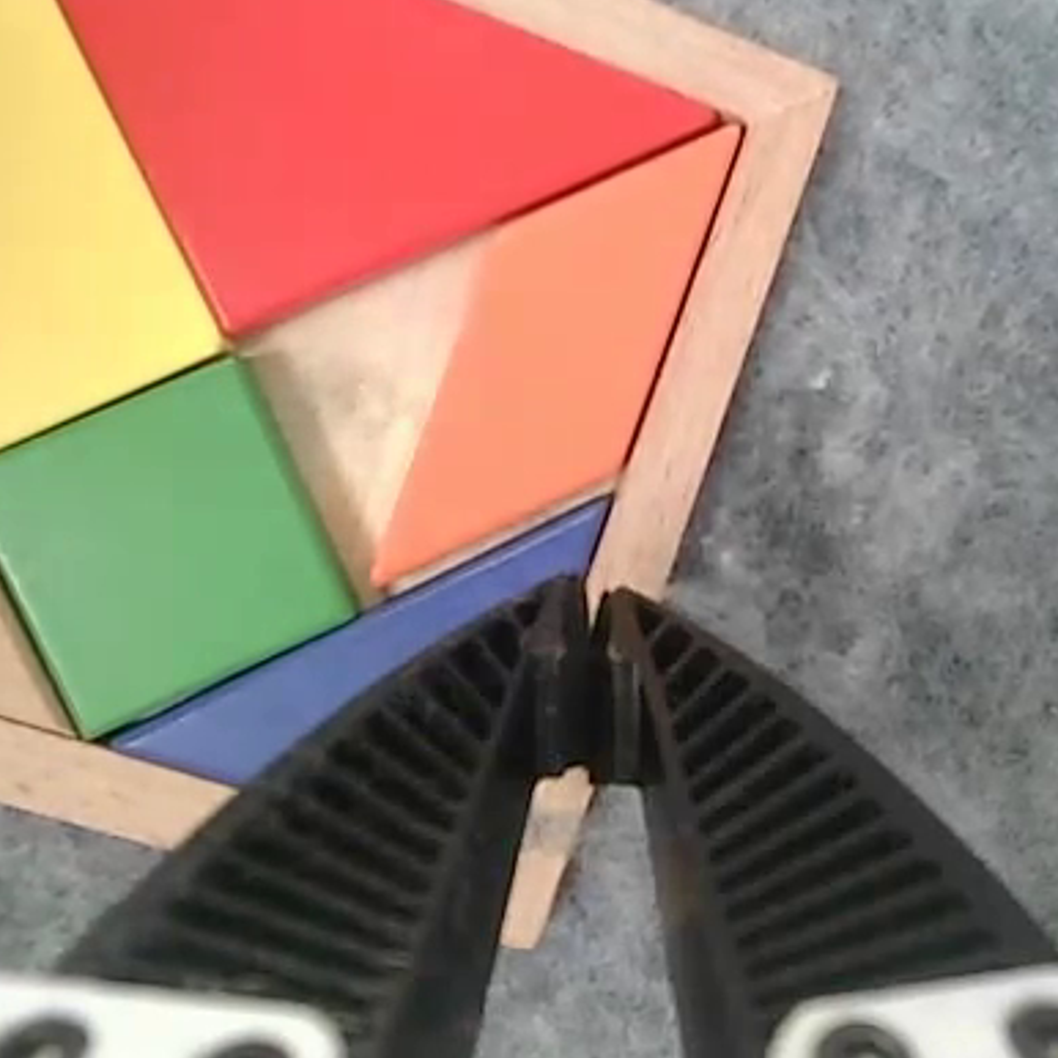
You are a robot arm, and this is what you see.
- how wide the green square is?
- Approx. 35mm
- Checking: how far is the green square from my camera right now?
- Approx. 150mm
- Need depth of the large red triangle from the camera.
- Approx. 153mm
